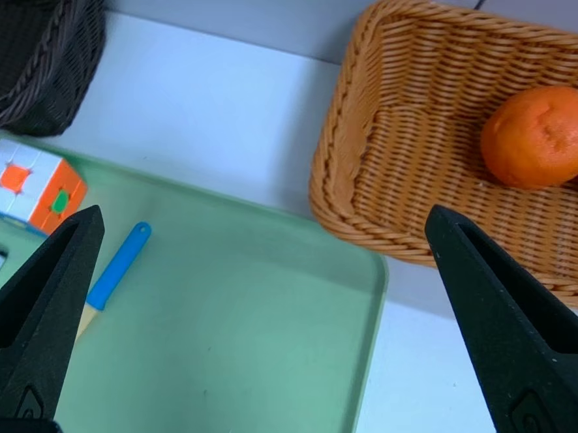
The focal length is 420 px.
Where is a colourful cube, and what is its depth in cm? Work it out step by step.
Position in the image: (30, 188)
Opposite edges: (11, 222), (47, 153)
Apparent size = sqrt((47 - 11)^2 + (222 - 153)^2) = 78 px
Real size ≈ 5.8 cm
Distance from the camera = focal length * real size / apparent size = 420 * 5.8 / 78 = 31.2 cm
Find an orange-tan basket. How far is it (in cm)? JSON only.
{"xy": [439, 57], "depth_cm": 33.1}
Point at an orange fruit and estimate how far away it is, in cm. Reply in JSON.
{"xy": [543, 134], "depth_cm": 28.1}
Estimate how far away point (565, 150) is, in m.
0.279
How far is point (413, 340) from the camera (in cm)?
32.4
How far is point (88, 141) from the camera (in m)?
0.387
